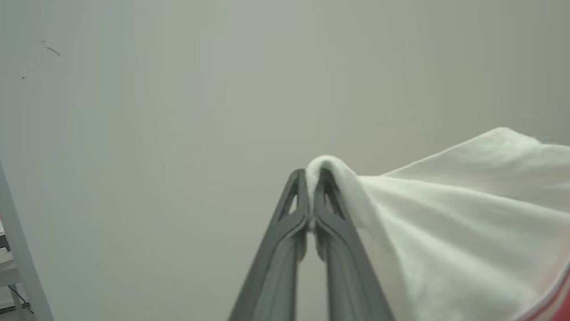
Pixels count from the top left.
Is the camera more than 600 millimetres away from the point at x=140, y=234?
no

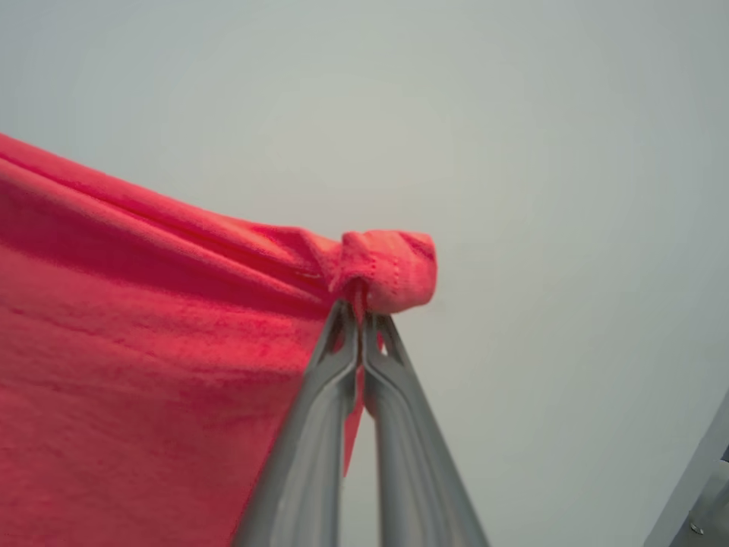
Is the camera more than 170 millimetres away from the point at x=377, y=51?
yes

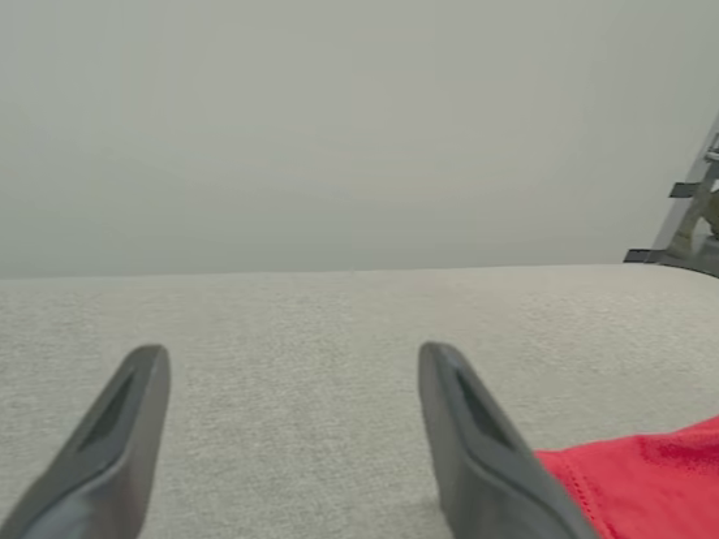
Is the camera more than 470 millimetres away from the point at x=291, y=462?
no

